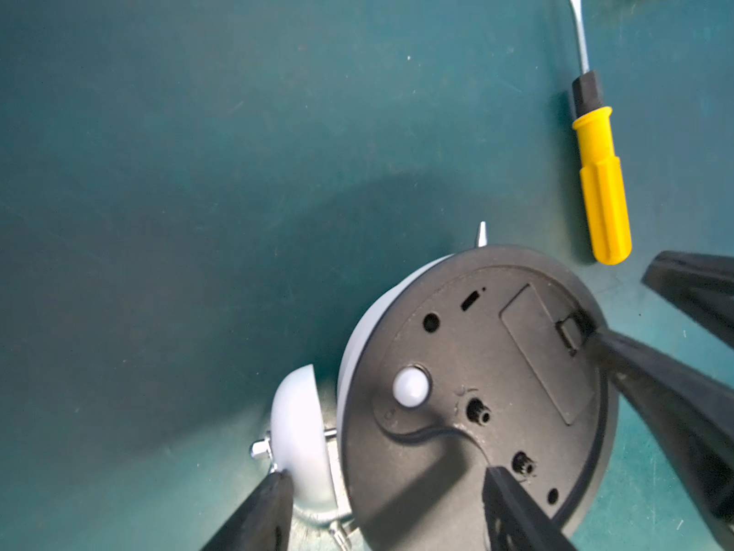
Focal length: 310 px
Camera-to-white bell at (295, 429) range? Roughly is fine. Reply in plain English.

About 0.10 m from the camera.

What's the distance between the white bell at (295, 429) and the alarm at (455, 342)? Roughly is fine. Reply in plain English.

I'd say 0.06 m.

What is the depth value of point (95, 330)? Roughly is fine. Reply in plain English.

I'd estimate 0.12 m.

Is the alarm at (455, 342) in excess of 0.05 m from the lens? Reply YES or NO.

YES

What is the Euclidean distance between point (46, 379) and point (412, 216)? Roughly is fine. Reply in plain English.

My estimate is 0.15 m.

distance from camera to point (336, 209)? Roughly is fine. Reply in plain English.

Depth: 0.14 m.

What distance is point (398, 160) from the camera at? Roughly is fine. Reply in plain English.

That's 0.15 m.

